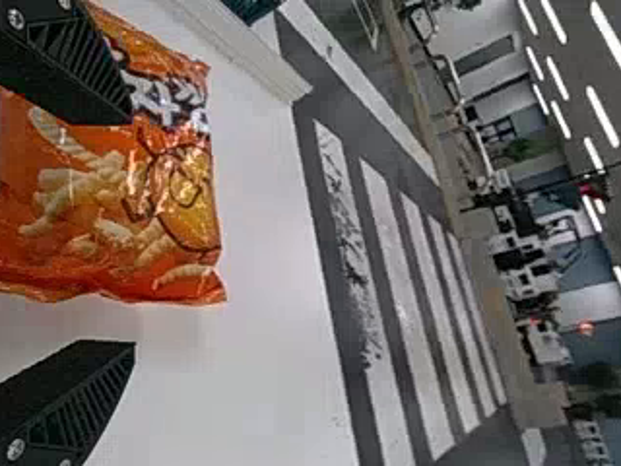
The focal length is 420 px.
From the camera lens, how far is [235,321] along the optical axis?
1.270ft

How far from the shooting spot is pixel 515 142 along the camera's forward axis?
13638mm

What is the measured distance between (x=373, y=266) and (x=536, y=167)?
12.438 metres

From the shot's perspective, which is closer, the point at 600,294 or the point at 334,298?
the point at 334,298

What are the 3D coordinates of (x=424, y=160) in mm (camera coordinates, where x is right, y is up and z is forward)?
(1598, 1033, 6060)

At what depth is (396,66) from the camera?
683.2cm

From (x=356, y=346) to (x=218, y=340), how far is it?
203.7 centimetres

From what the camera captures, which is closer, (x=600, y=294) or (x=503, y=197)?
(x=503, y=197)

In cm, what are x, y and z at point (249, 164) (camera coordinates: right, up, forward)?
(-7.2, 8.1, 49.1)

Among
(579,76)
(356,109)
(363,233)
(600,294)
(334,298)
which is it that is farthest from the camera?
(600,294)

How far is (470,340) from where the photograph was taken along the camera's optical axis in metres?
4.825

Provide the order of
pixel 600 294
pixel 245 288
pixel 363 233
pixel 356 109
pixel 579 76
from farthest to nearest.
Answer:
1. pixel 600 294
2. pixel 579 76
3. pixel 356 109
4. pixel 363 233
5. pixel 245 288

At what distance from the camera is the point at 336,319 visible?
221.7cm

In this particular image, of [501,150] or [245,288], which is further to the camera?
[501,150]

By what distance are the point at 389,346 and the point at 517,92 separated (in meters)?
13.679

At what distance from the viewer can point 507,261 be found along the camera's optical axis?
8.597 meters

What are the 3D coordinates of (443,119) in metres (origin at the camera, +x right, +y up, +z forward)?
(2.214, 1.904, 7.162)

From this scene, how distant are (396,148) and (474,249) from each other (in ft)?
9.257

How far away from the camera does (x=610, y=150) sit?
8016 millimetres

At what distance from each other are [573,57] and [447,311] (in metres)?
6.490

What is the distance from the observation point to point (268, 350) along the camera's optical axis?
41.2 centimetres

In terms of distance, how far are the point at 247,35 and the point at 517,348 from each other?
23.561 ft

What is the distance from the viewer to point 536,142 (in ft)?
43.789
